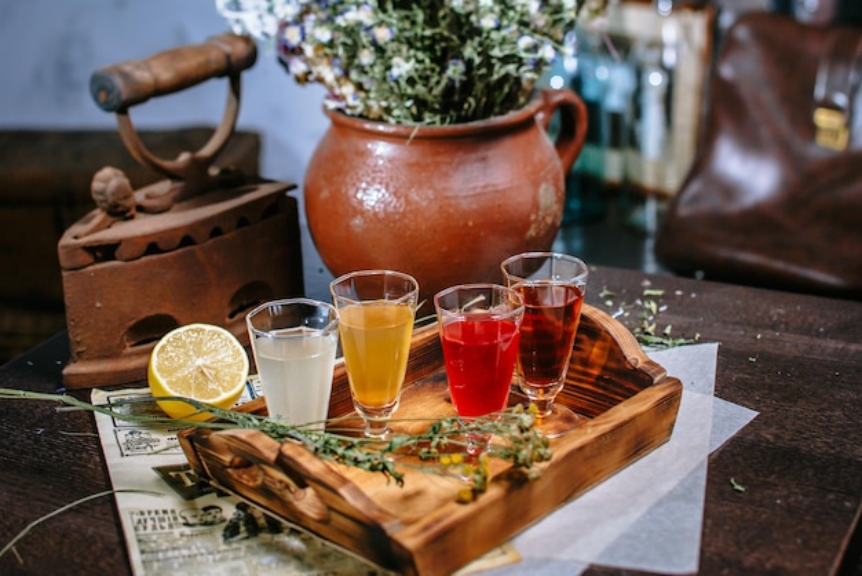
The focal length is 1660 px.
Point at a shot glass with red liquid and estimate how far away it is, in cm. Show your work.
Pixel: (547, 330)
Endpoints: (545, 252), (550, 437)
Span in pixels = √((550 - 545)² + (437 - 252)²) = 185 px
Physical span ≈ 11.1 cm
Distance = focal length × physical span / span in pixels = 1660 × 11.1 / 185 = 99.6 cm
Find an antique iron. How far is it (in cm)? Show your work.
Pixel: (171, 230)
Endpoints: (127, 382), (229, 35)
Span in pixels = √((229 - 127)² + (382 - 35)²) = 362 px
Physical span ≈ 23.9 cm
Distance = focal length × physical span / span in pixels = 1660 × 23.9 / 362 = 109.6 cm
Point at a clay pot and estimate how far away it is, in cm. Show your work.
Pixel: (442, 193)
Endpoints: (307, 218), (572, 163)
Span in pixels = √((572 - 307)² + (218 - 163)²) = 271 px
Physical span ≈ 17.8 cm
Distance = focal length × physical span / span in pixels = 1660 × 17.8 / 271 = 109.0 cm
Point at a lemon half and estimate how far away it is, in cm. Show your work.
Pixel: (197, 368)
Endpoints: (149, 382), (247, 356)
Span in pixels = √((247 - 149)² + (382 - 356)²) = 101 px
Physical span ≈ 6.2 cm
Distance = focal length × physical span / span in pixels = 1660 × 6.2 / 101 = 101.9 cm
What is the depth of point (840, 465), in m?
0.949
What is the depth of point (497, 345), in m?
0.946
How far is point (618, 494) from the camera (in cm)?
91.7
